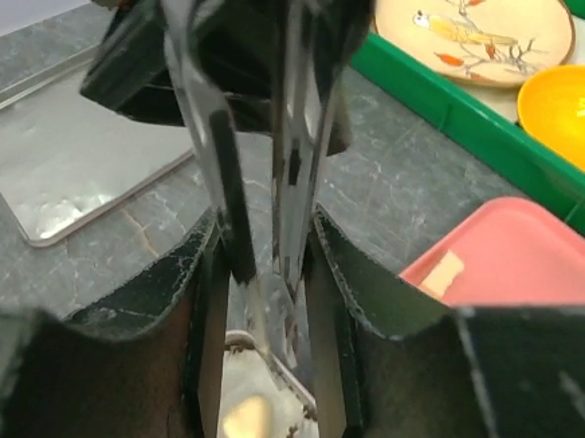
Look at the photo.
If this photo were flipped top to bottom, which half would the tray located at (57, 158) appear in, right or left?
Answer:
left
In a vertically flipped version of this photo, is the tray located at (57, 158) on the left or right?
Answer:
left
